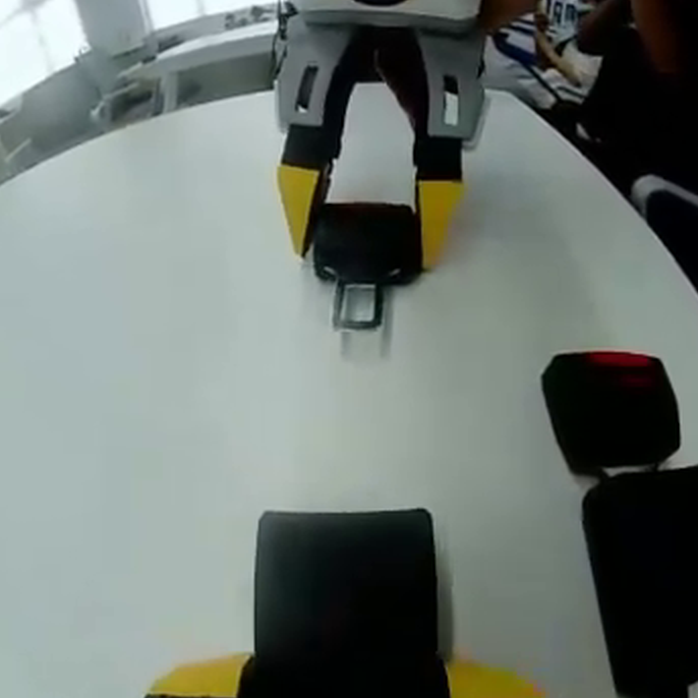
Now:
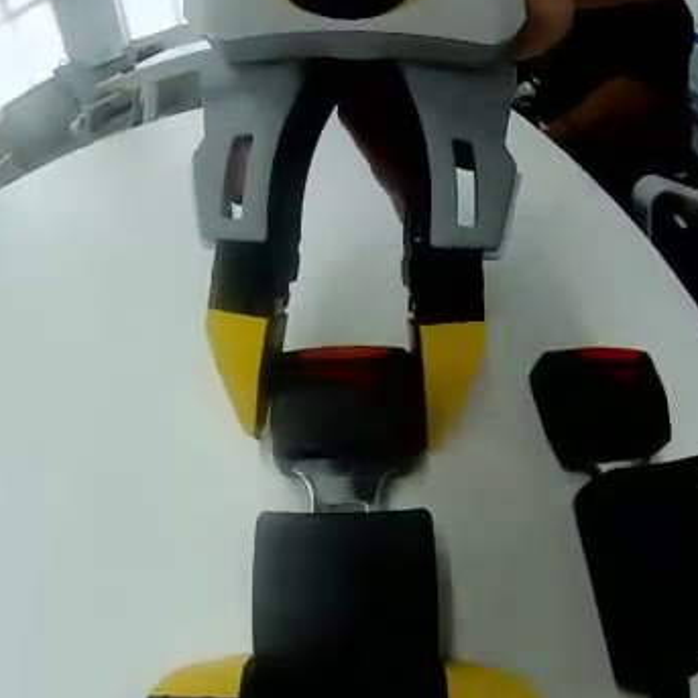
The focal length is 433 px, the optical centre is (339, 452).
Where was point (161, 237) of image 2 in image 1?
[178, 226]
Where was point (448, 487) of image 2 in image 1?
[452, 486]
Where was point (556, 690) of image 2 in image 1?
[557, 692]
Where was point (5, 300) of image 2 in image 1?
[20, 284]
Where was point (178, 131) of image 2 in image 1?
[197, 121]
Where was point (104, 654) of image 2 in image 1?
[106, 637]
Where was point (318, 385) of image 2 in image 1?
moved
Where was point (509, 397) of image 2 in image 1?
[519, 397]
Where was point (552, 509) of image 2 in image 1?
[558, 512]
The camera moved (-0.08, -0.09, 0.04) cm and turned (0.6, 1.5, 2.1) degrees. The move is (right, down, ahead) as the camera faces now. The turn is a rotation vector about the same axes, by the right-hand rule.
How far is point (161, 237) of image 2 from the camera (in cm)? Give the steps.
Same point in image 1: (178, 226)
Lens distortion: too large to triangulate
Estimated depth ≈ 24.3 cm
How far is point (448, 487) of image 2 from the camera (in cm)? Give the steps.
Same point in image 1: (452, 486)
Lens distortion: small
With the camera's turn undone = (452, 486) rotated by (-0.6, -1.5, -2.1) degrees = (441, 486)
Parallax in x = 441 − 448 = -7 px, too small to triangulate
Estimated depth ≈ 15.2 cm
